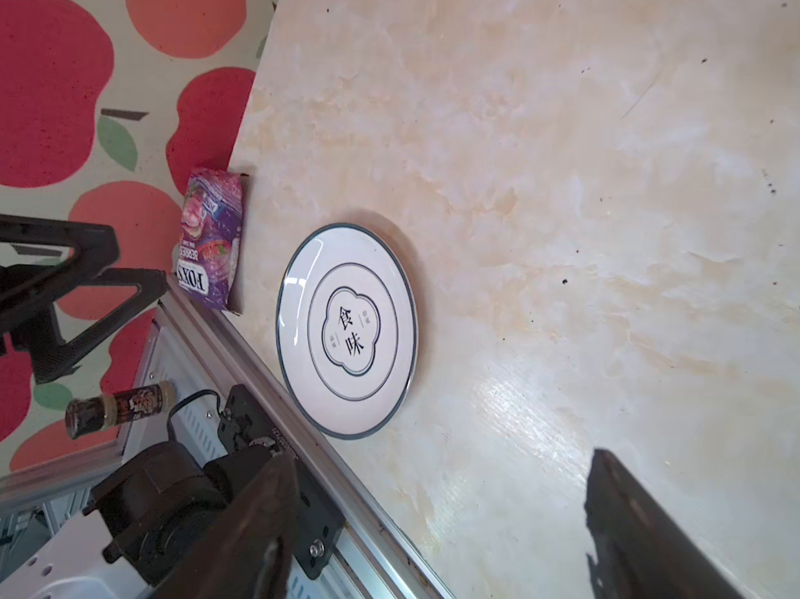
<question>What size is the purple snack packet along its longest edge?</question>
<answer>~14.5 cm</answer>
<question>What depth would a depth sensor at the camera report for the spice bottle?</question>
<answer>~53.2 cm</answer>
